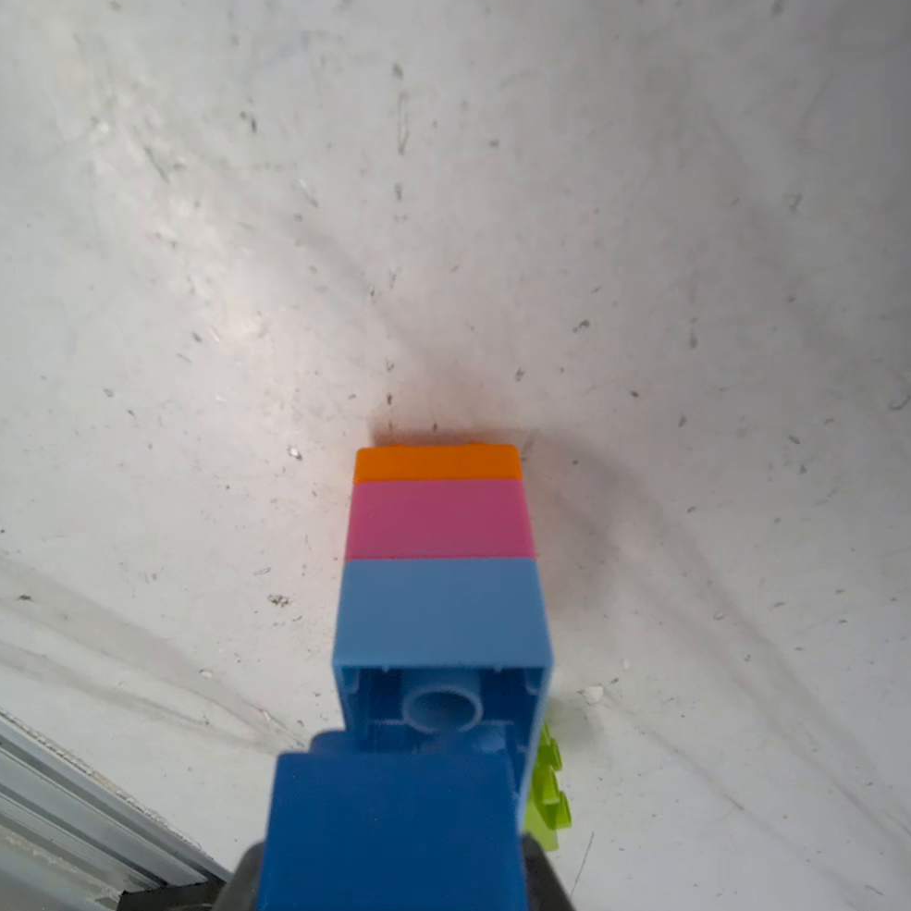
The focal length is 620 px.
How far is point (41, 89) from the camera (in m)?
0.10
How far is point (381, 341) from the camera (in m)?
0.13
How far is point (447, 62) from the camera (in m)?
0.10
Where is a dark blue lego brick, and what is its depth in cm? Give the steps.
Location: (389, 892)
Edges: (265, 848), (522, 874)
Apparent span = √((522 - 265)² + (874 - 848)²) = 258 px
Actual span ≈ 3.0 cm
Depth = focal length · actual span / apparent span = 620 · 3.0 / 258 = 7.2 cm
